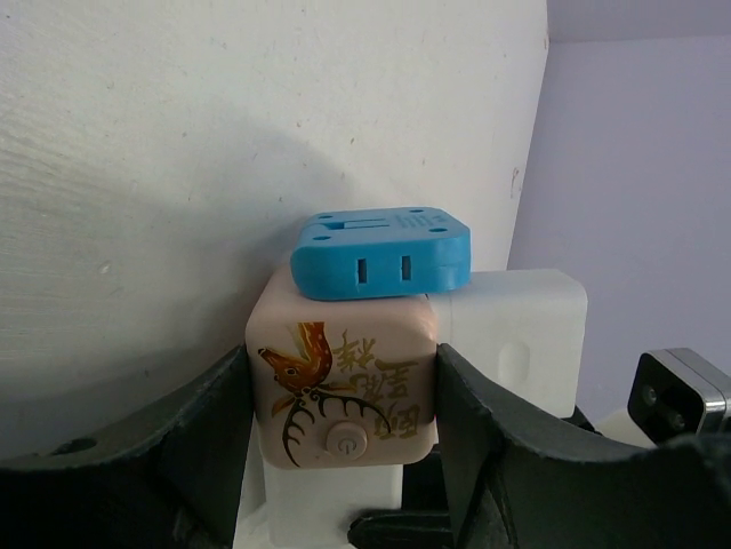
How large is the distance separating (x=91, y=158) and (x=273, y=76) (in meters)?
0.075

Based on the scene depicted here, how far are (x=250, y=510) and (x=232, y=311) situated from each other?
0.093 meters

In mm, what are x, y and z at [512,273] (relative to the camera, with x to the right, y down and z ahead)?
(54, -2, 172)

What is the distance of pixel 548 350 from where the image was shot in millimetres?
156

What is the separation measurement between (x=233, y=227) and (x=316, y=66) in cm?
7.8

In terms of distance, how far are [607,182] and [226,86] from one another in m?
0.741

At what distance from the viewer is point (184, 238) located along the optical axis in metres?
0.135

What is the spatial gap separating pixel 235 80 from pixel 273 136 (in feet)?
0.082

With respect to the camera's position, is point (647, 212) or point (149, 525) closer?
point (149, 525)

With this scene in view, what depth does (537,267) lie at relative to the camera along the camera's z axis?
2.491 ft

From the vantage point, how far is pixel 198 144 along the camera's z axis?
0.134m

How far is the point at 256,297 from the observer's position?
17.1cm

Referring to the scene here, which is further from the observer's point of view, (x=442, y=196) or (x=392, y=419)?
(x=442, y=196)

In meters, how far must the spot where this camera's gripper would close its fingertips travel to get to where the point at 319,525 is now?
0.079

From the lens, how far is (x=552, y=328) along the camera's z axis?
15.4 centimetres

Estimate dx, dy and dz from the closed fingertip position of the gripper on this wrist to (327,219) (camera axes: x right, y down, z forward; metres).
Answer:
(-0.009, -0.046, 0.015)

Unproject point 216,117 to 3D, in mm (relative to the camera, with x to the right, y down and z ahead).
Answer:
(-49, -50, 139)

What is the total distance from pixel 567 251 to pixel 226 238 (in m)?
0.702

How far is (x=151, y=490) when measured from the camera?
73 millimetres

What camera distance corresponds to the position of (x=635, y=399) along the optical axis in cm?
22.3

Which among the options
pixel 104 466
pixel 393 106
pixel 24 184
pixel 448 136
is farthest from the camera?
pixel 448 136

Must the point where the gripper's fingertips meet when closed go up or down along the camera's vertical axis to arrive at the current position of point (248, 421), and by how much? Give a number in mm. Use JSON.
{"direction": "down", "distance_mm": 19}

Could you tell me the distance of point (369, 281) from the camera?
12.8 centimetres

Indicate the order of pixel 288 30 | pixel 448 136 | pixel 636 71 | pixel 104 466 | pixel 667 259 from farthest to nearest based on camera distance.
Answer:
pixel 636 71, pixel 667 259, pixel 448 136, pixel 288 30, pixel 104 466

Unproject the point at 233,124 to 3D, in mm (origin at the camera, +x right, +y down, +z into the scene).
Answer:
(-46, -50, 145)

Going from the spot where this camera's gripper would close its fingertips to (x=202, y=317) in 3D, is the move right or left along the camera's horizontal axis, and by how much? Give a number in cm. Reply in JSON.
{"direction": "left", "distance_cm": 4.8}

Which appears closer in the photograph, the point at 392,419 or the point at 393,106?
the point at 392,419
